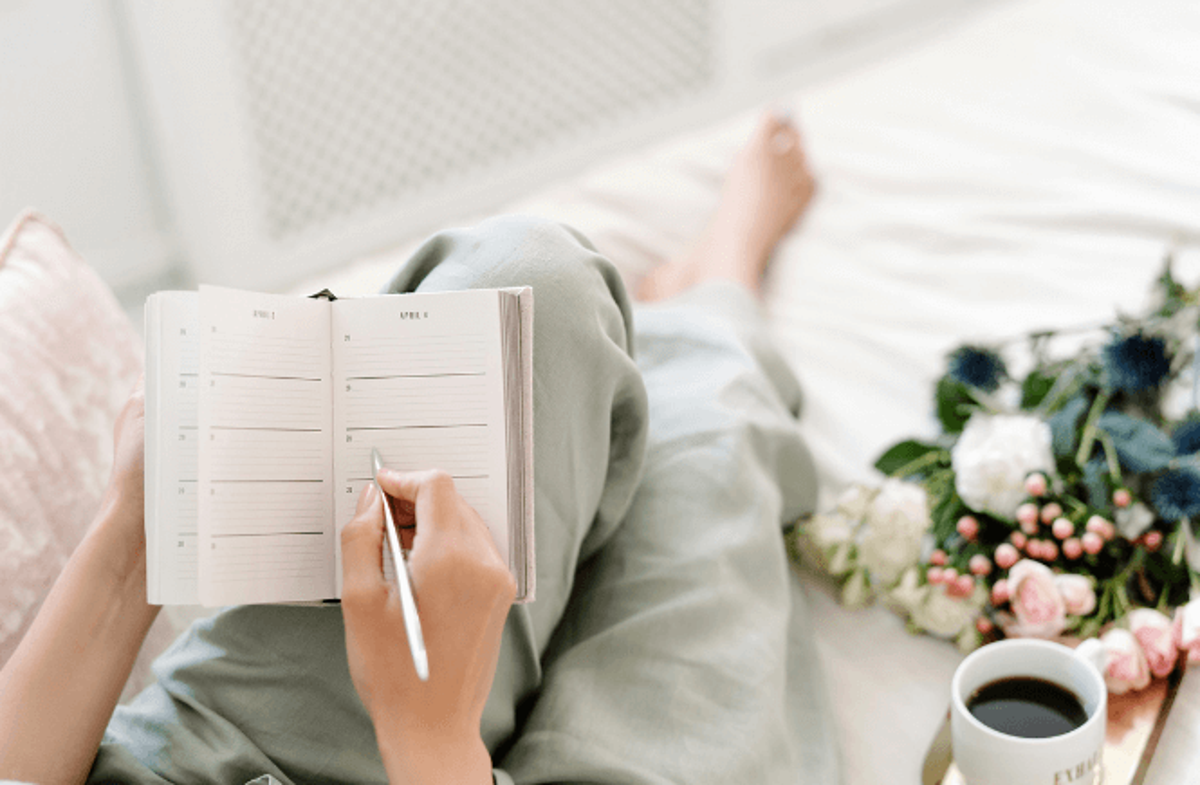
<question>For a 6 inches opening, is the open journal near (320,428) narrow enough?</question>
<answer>no</answer>
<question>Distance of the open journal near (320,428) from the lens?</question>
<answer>35.1 inches</answer>
